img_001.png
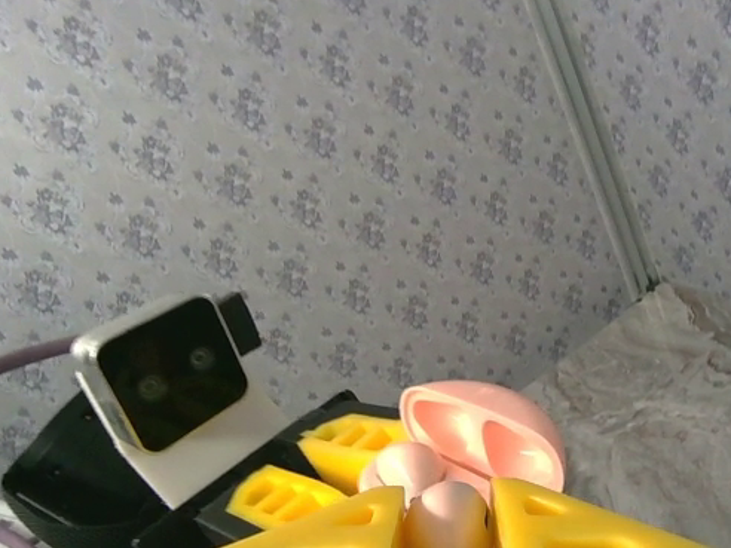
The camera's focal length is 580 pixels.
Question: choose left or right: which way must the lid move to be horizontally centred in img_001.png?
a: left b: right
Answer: a

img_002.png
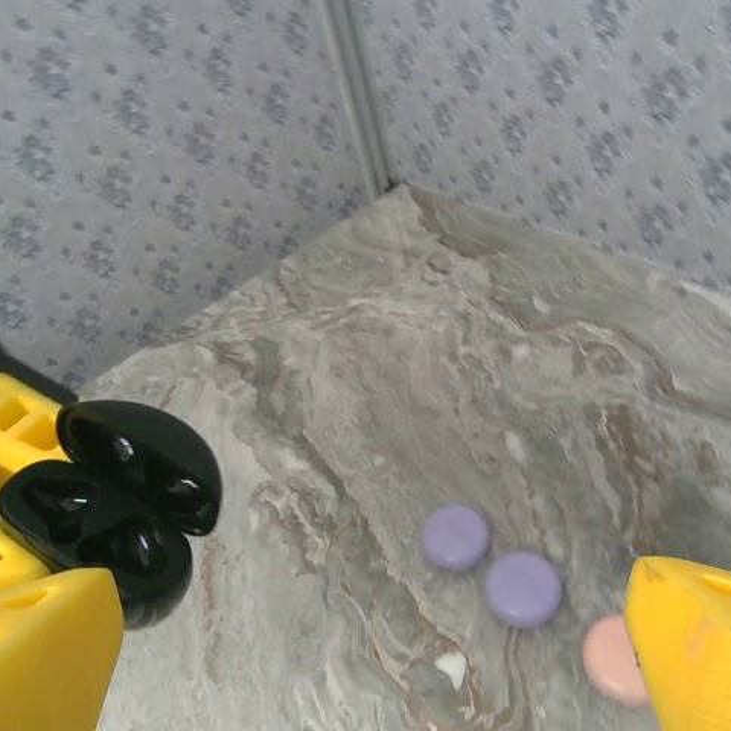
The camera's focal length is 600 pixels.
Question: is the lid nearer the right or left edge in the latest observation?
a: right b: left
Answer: b

